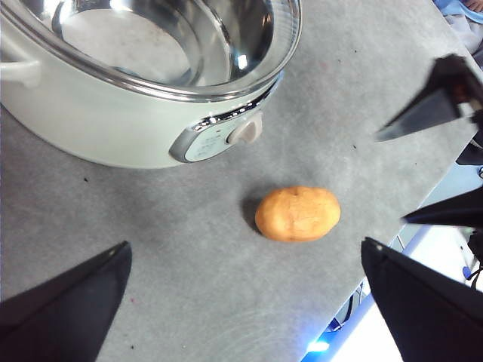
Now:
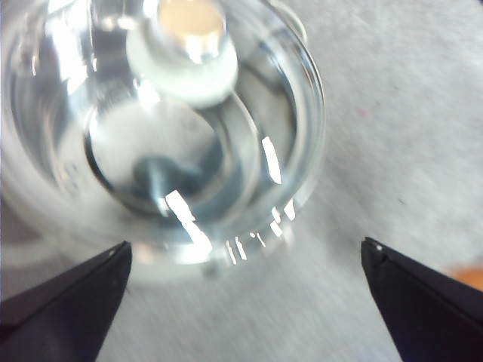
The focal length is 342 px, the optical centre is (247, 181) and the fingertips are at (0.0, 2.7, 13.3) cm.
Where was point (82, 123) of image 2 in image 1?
[54, 6]
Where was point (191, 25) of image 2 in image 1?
out of view
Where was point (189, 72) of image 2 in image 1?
out of view
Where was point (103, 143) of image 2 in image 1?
[74, 32]
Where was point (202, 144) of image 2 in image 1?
[174, 64]
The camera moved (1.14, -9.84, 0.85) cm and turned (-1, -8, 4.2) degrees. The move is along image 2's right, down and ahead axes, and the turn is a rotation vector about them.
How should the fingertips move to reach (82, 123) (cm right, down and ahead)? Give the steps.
In image 1: (54, 6)
Lens distortion: small
Corrected for the turn = (54, 6) rotated by (1, 8, -4.2) degrees = (100, 23)
Parallax in y = 23 - 123 = -100 px
Pixels from centre = 23 - 181 = -158 px
Depth = (focal length * move down - pixels from centre * move ahead) / parallax = (342 * (-9.84) - (-158) * 0.85) / (-100) = (-3365.28 - (-134.3)) / (-100) = -3230.98 / (-100) = 32.3 cm
Right of the camera = (x - centre x) * depth / focal length = (82 - 247) * 32.3 / 342 = -15.6 cm
Down from the camera = (y - centre y) * depth / focal length = (123 - 181) * 32.3 / 342 = -5.5 cm
Offset = (right, down, depth) - fingertips = (-15.6, -5.5, 32.3) - (0.0, 2.7, 13.3) = (-15.6, -8.2, 19.0) cm
Would the fingertips close on that exact spot? no
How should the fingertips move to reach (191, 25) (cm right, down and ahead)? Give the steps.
In image 1: out of view, so can't triangulate
Depth ≈ 19.7 cm
Right of the camera = (x - centre x) * depth / focal length = (191 - 247) * 19.7 / 342 = -3.2 cm
Down from the camera = (y - centre y) * depth / focal length = (25 - 181) * 19.7 / 342 = -9.0 cm
Offset = (right, down, depth) - fingertips = (-3.2, -9.0, 19.7) - (0.0, 2.7, 13.3) = (-3.2, -11.7, 6.4) cm
Would the fingertips close on that exact spot? no
